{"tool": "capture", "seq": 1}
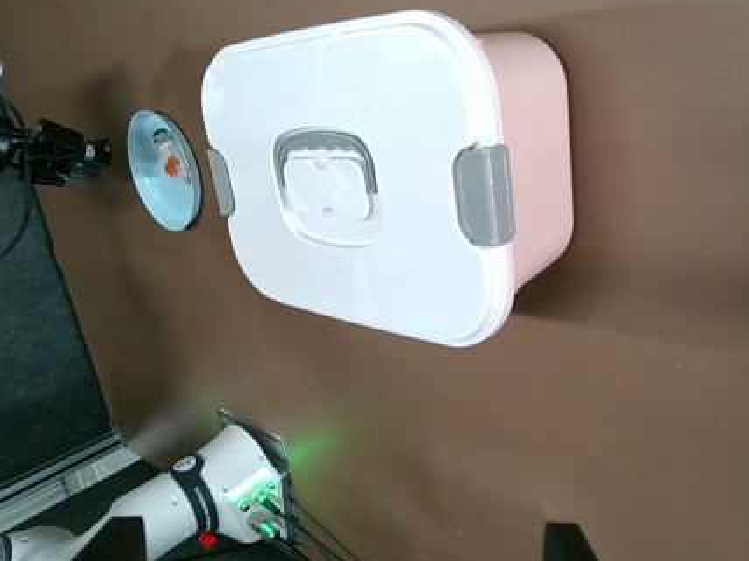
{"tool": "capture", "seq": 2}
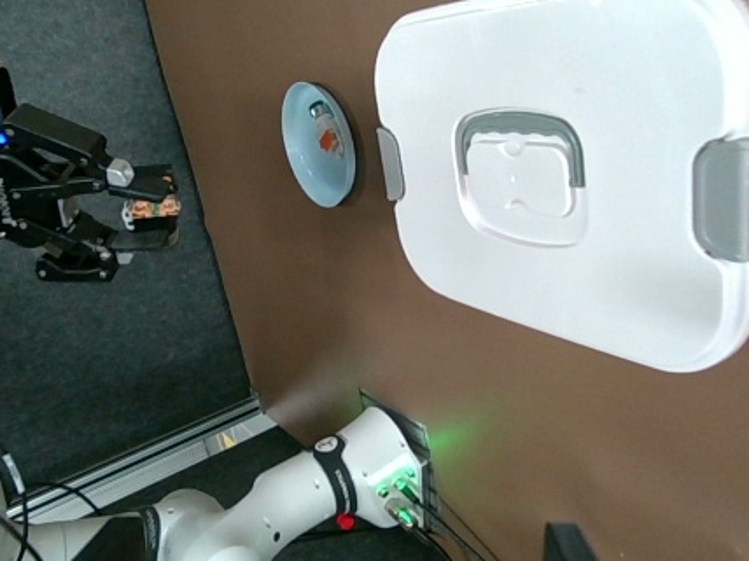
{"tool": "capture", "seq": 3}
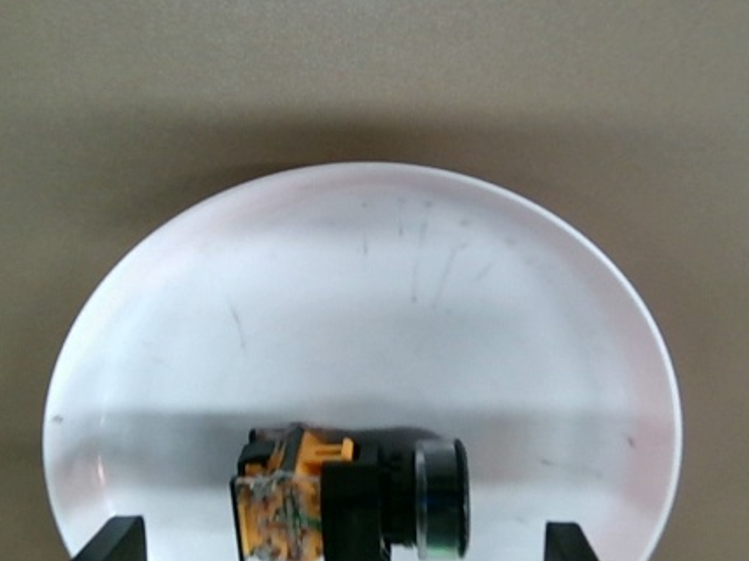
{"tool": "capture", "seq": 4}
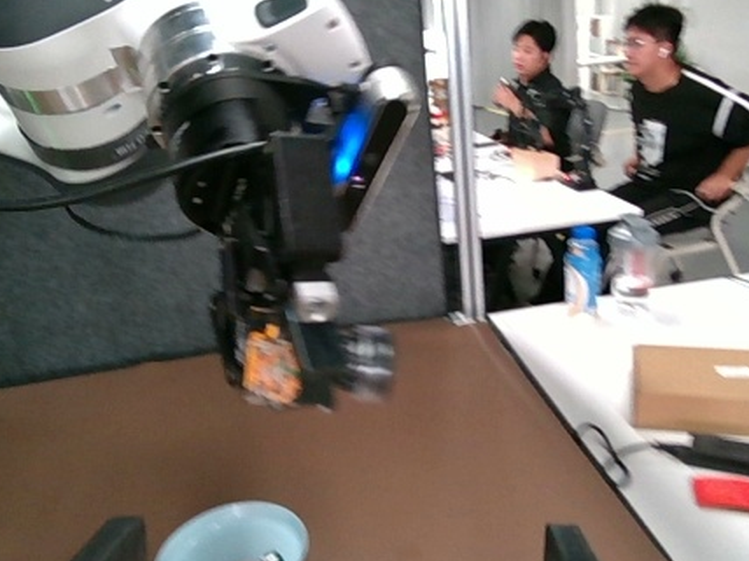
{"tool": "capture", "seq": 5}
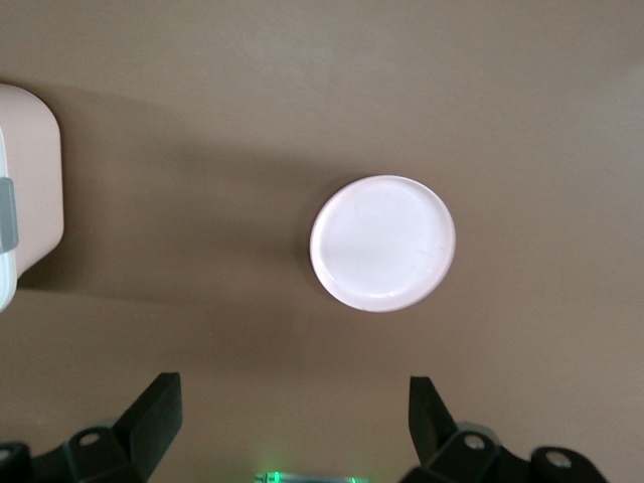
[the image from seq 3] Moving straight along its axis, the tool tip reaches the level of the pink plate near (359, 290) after 0.041 metres.
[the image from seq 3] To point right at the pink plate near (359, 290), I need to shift 0.000 metres to the right and 0.056 metres up.
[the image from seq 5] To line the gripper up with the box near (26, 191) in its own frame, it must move 0.085 metres up.
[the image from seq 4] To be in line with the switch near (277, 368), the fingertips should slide 0.053 metres to the left.
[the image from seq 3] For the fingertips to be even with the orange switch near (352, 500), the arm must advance 0.025 metres.
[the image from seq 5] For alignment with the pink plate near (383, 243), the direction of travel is right.
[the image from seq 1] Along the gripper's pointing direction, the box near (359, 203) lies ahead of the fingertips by 0.373 metres.
